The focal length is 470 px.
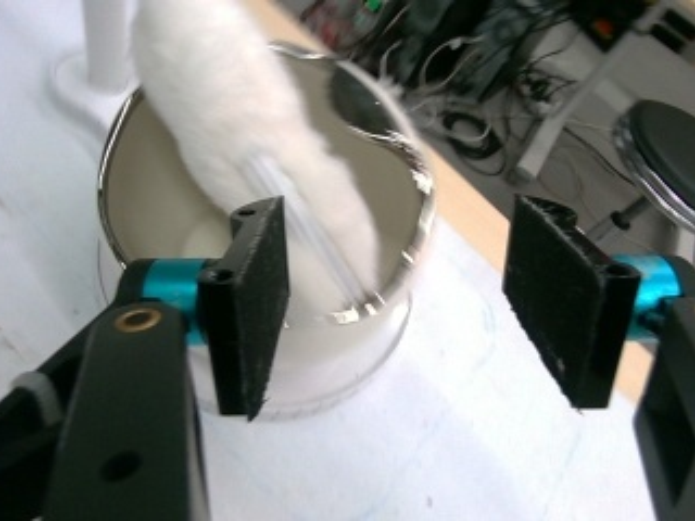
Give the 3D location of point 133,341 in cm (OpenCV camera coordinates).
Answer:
(-3.0, 1.2, 6.8)

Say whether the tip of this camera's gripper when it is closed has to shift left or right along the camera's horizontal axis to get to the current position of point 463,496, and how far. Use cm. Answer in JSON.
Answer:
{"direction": "right", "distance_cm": 4.6}

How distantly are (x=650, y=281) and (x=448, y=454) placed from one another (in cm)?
18.9

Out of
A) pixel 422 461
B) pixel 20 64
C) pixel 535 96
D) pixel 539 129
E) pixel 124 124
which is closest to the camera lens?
pixel 124 124

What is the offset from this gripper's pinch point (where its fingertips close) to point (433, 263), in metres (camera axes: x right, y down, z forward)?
(0.044, -0.004, 0.195)

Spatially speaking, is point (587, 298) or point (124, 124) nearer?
point (587, 298)

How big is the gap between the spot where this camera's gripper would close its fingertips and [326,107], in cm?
10.6

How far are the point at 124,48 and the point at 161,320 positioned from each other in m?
0.24

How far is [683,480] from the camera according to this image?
0.207 ft

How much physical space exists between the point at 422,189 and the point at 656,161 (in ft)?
2.53

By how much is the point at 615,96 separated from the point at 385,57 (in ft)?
3.65

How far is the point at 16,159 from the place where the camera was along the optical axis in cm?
24.6

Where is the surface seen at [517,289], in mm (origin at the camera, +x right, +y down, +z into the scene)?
(40, 7, 108)

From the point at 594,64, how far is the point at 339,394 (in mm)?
2440

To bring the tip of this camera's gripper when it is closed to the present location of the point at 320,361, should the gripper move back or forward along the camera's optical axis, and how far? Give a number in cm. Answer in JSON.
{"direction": "forward", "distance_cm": 11.5}

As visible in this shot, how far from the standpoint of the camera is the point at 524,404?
273 mm

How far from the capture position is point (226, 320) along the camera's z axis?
0.254ft

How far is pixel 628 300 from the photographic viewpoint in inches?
2.86

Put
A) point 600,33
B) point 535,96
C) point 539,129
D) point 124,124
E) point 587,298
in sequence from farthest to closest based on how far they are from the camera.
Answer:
point 600,33
point 535,96
point 539,129
point 124,124
point 587,298

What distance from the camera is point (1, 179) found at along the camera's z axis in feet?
0.78

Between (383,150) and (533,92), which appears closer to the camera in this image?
(383,150)

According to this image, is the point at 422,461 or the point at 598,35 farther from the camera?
the point at 598,35

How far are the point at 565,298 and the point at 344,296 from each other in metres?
0.08

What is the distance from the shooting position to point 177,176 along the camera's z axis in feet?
0.67

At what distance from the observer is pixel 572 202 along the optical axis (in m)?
1.51

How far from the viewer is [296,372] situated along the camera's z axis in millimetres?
223

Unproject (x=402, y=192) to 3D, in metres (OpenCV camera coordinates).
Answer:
(0.021, -0.026, 0.179)
